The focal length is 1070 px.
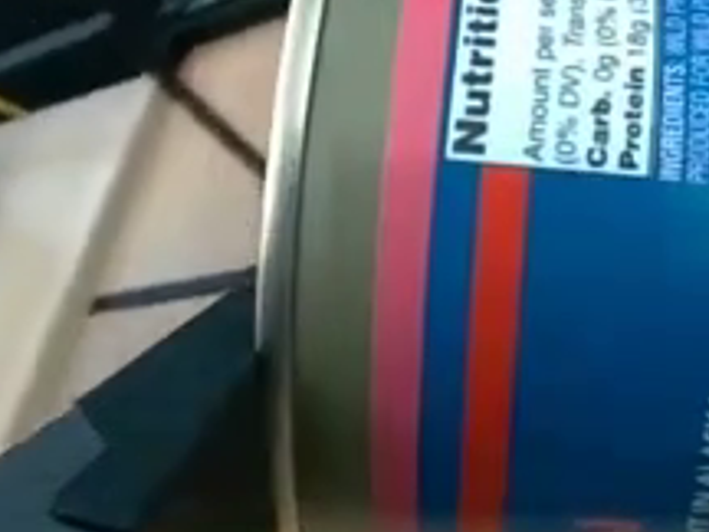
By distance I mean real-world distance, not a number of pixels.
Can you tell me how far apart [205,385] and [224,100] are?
618mm

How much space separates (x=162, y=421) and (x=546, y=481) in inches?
1.23

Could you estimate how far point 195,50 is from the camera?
0.743m

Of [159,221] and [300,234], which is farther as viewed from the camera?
[159,221]

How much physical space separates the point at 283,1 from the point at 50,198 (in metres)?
0.309

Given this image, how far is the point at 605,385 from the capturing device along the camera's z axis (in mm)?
82

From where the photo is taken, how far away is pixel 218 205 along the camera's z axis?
626 millimetres

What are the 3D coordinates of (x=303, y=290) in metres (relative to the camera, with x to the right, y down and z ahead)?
(-0.004, 0.002, 0.083)

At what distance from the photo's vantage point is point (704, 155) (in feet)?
0.259

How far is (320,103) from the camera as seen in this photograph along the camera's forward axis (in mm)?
82

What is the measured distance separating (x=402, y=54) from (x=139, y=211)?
0.607 m

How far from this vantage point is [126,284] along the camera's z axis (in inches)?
25.13

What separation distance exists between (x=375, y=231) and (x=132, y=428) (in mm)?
23

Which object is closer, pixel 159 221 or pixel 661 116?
pixel 661 116

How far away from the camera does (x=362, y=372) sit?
8.4 centimetres

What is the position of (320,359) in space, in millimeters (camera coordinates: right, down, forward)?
(-3, 7, 85)

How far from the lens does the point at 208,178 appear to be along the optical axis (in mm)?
649

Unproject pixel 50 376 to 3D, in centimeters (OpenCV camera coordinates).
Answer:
(-10.2, 3.6, 37.3)

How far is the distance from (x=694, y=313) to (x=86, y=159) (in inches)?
14.81

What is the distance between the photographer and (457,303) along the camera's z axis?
3.22 inches

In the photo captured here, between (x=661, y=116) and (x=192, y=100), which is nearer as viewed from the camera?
(x=661, y=116)
